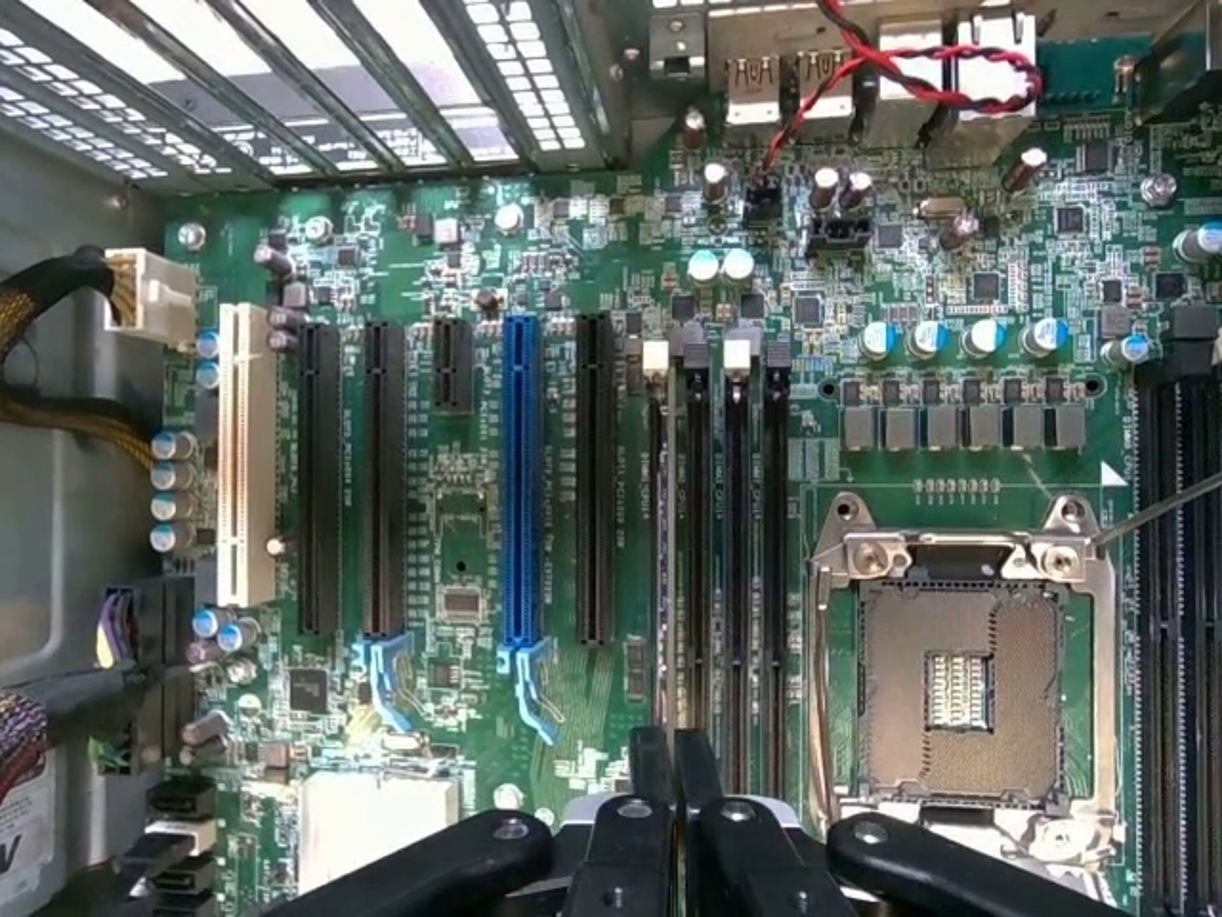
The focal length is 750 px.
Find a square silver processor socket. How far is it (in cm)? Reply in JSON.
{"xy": [957, 688], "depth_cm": 19.6}
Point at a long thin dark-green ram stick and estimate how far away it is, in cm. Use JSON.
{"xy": [661, 574], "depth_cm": 20.5}
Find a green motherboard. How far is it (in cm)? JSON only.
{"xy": [459, 554], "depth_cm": 21.8}
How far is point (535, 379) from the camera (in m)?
0.21
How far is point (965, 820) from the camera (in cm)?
19.4
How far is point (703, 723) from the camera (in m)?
0.20
